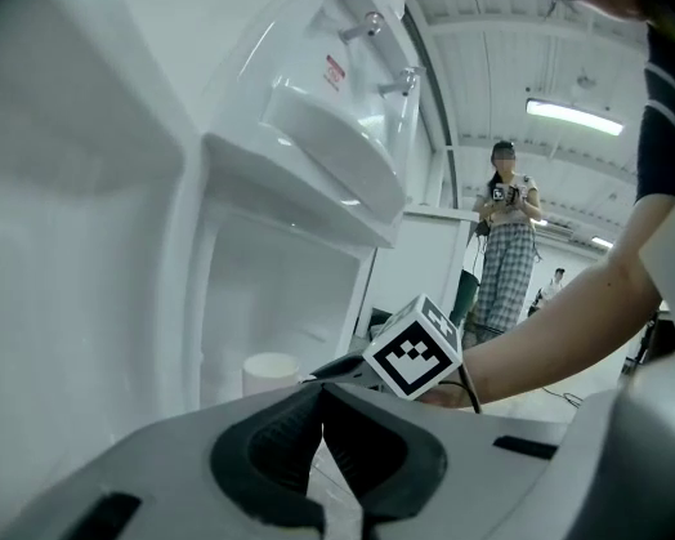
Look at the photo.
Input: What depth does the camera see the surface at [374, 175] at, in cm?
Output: 17.1 cm or so.
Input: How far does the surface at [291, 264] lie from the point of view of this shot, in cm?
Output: Roughly 38.0 cm.
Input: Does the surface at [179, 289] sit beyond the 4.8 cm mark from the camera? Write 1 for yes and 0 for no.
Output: 1
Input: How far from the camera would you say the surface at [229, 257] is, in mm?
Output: Around 296 mm.
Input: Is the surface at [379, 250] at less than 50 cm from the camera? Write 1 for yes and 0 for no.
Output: 0
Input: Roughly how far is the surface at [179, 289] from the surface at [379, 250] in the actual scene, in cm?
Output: I'd say 109.1 cm.
